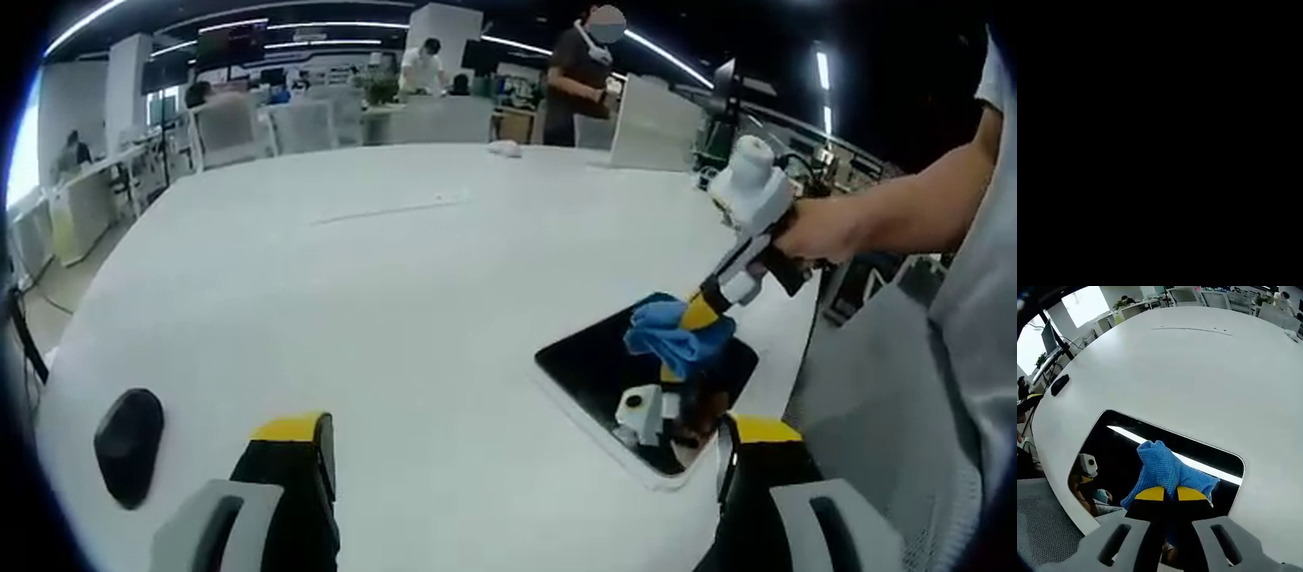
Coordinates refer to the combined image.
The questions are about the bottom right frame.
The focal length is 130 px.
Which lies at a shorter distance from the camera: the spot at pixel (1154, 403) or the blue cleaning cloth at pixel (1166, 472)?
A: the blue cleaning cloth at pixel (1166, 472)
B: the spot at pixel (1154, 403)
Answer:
A
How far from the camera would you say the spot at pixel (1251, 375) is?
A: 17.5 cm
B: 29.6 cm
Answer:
A
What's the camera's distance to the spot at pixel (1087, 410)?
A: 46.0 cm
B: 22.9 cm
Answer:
B
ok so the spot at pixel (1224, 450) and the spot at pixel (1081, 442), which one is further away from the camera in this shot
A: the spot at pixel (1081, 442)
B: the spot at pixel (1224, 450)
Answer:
A
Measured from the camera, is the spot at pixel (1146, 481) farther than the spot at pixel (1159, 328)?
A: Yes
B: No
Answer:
B
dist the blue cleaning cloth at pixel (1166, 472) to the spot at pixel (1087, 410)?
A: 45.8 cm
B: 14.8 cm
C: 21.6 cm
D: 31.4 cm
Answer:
C
